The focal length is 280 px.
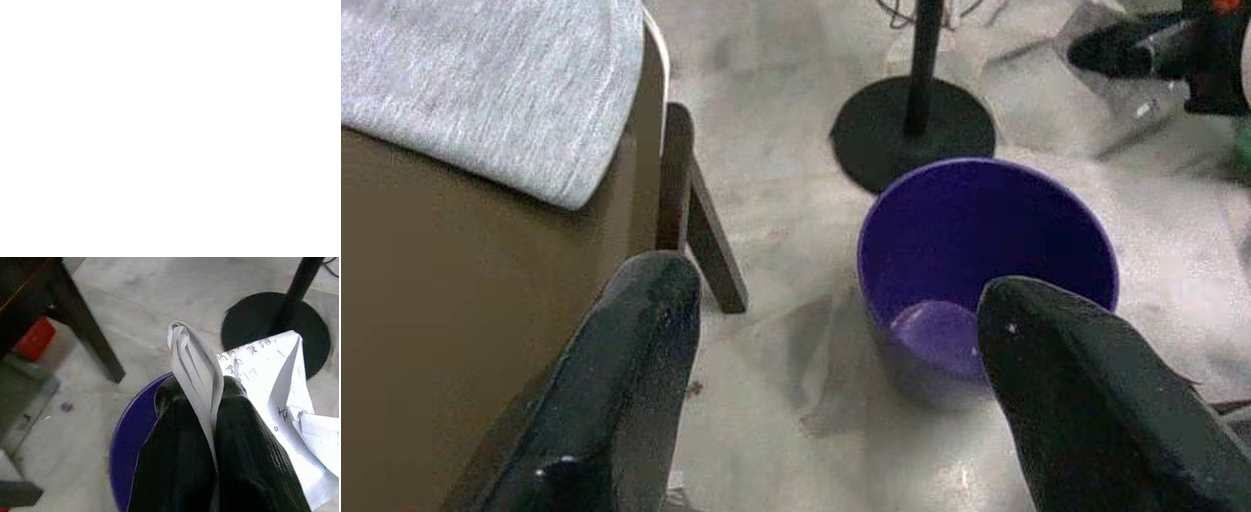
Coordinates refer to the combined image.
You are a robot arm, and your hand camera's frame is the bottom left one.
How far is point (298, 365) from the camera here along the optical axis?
0.129m

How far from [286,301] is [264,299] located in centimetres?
16.2

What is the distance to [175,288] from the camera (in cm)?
82.9

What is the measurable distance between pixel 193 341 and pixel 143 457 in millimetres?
34

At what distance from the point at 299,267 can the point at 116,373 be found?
0.483 metres

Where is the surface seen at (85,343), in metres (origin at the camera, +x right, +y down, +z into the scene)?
(-0.171, -0.083, 0.570)

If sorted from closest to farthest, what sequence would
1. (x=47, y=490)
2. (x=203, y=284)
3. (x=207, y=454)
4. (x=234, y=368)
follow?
(x=207, y=454), (x=234, y=368), (x=47, y=490), (x=203, y=284)

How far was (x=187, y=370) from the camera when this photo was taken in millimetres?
72

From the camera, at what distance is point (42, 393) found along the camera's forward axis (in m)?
0.750

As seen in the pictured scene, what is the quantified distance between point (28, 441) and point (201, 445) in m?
0.766

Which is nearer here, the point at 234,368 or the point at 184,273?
the point at 234,368

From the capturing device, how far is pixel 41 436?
0.728 m

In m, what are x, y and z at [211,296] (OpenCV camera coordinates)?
(0.125, -0.262, 0.812)

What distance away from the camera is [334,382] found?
71.1 cm

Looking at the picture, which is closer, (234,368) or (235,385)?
(235,385)

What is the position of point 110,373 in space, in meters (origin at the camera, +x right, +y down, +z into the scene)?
(-0.147, -0.027, 0.699)

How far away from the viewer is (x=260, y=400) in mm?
118

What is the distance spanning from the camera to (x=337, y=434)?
11.1cm

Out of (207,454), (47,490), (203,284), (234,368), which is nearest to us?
(207,454)

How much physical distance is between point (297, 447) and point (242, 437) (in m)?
0.066

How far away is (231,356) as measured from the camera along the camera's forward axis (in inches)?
4.67

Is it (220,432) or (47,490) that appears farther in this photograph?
(47,490)

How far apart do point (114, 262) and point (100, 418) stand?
1.643ft
